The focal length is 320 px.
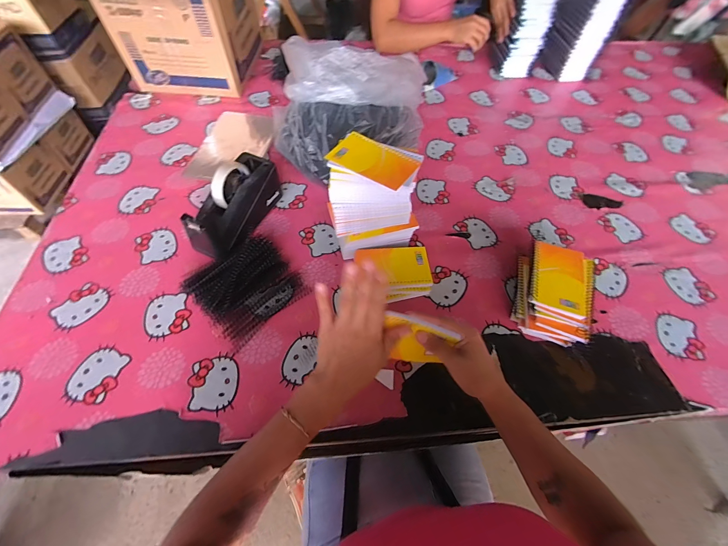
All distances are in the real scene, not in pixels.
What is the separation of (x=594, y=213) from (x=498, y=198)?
0.219 meters

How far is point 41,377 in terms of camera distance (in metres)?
0.484

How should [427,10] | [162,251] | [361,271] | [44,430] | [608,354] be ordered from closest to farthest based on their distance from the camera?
[361,271] < [44,430] < [608,354] < [162,251] < [427,10]

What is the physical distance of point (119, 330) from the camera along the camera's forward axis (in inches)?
20.76

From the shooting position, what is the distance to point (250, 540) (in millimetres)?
1089

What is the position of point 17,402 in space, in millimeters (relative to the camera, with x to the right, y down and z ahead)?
(-510, 190, 464)

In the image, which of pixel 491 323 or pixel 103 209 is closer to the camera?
pixel 491 323

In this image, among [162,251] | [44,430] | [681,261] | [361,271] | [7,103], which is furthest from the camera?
[7,103]

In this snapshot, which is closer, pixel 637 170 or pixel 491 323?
pixel 491 323

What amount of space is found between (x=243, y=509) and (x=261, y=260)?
369 millimetres

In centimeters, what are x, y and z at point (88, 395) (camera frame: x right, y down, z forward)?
(-41.0, 18.3, 47.0)

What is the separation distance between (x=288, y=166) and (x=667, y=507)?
191.4cm

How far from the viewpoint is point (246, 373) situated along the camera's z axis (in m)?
0.493

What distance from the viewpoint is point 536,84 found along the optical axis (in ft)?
3.428

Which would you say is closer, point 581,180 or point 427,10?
point 581,180

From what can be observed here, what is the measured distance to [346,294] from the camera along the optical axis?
387 millimetres

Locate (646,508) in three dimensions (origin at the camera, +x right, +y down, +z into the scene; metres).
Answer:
(1.129, 0.944, 1.268)

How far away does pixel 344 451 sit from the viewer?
45.6 centimetres

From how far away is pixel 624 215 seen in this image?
0.730 meters

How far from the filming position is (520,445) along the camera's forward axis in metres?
0.399

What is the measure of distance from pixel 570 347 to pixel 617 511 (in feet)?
0.754

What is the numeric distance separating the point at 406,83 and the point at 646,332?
0.659 metres

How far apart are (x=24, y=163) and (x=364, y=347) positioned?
216.2 centimetres
